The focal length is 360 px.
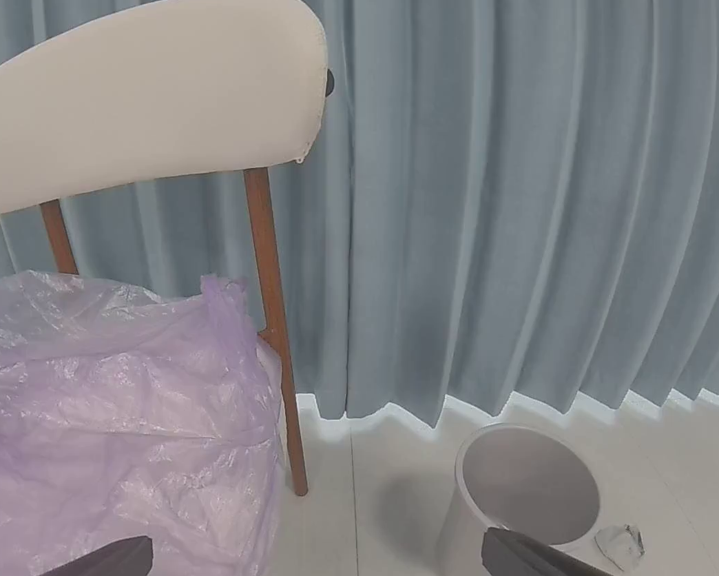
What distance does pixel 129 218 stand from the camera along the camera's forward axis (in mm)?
645

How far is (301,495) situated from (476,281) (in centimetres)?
59.5

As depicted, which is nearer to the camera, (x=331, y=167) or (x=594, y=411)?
(x=331, y=167)

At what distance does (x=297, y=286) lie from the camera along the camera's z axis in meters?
0.749

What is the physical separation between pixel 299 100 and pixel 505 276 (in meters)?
0.606

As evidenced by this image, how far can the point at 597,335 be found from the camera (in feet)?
2.520

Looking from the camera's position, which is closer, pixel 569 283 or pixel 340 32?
pixel 340 32

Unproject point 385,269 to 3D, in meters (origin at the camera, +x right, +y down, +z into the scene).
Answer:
(0.050, -0.036, 0.698)

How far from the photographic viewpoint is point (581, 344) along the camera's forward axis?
79.4cm

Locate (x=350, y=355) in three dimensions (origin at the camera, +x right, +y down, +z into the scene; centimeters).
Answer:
(-1.7, 14.2, 75.1)

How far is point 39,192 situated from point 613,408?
1.311m

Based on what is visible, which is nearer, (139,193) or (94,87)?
(94,87)

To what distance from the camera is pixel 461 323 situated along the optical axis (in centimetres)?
84.9

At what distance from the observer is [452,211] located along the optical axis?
2.161 feet

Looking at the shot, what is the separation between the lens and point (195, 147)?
326 millimetres

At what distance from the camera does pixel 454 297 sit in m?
0.686

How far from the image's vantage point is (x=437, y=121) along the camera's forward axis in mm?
628

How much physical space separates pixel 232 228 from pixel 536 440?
0.640 metres

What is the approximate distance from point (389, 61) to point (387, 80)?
31 mm

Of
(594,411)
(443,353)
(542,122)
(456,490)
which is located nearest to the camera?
(456,490)

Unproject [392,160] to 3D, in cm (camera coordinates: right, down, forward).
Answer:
(6.0, -22.7, 64.0)

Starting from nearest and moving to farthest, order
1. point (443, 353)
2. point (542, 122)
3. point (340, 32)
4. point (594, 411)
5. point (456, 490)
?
point (456, 490) → point (340, 32) → point (542, 122) → point (443, 353) → point (594, 411)

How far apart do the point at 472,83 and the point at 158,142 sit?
486mm
